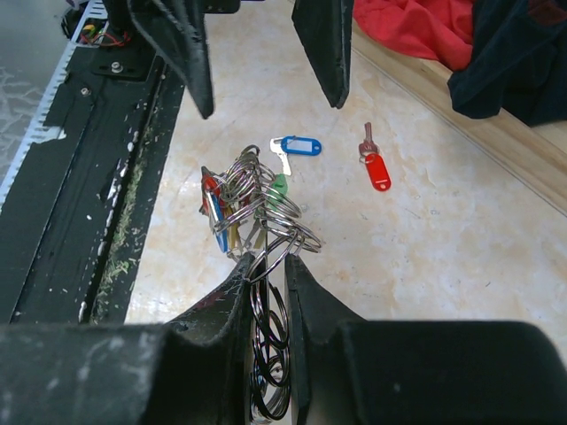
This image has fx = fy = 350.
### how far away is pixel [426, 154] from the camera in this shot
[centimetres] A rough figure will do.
Close to 42 centimetres.

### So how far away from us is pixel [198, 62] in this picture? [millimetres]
148 millimetres.

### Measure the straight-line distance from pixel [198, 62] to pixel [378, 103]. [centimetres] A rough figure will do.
About 35 centimetres, straight-line.

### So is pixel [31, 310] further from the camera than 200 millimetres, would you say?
yes

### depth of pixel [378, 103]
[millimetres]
That's 445 millimetres.

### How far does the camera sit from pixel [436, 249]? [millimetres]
Around 369 millimetres.

